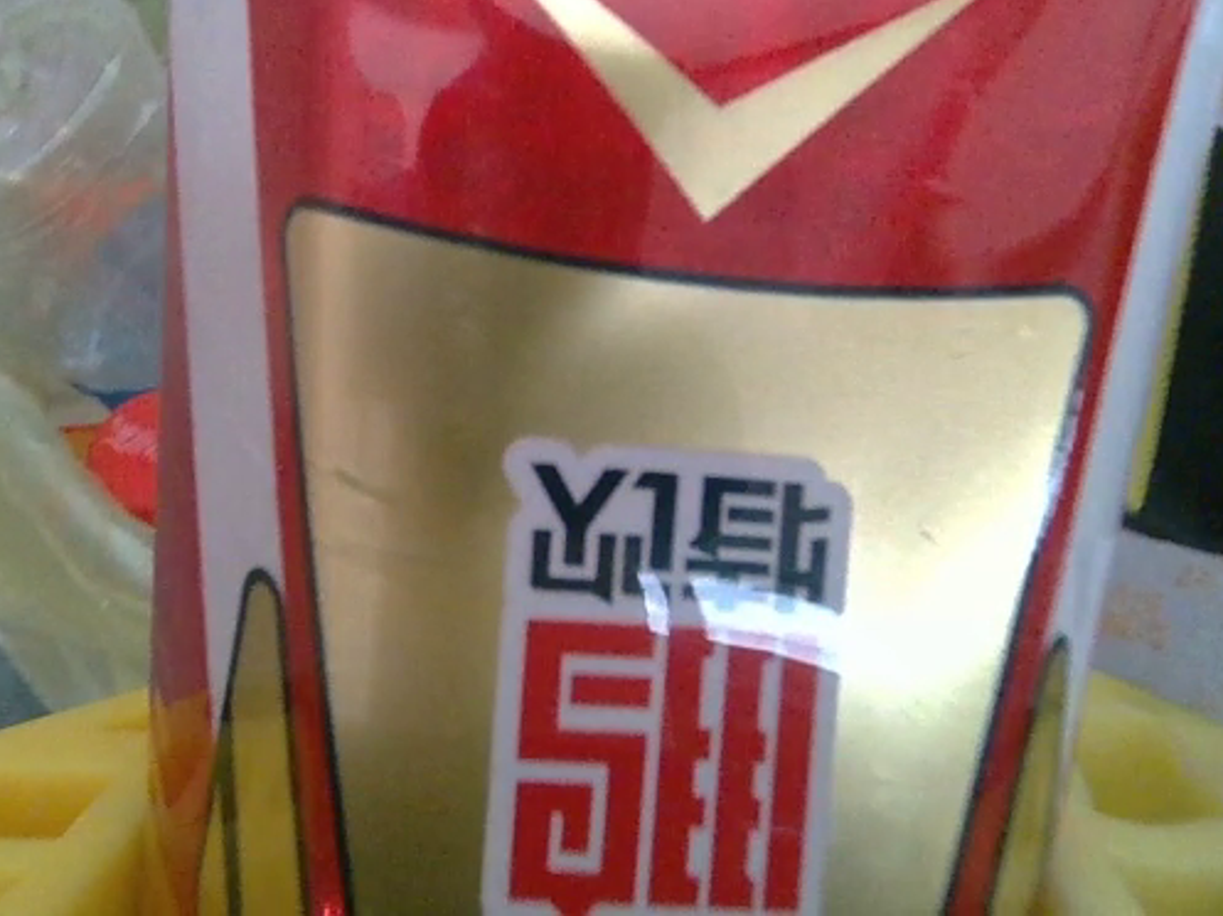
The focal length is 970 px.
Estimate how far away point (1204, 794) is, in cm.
6.1
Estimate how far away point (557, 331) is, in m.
0.056
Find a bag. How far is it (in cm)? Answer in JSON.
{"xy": [697, 121], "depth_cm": 5.6}
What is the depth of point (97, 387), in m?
0.209
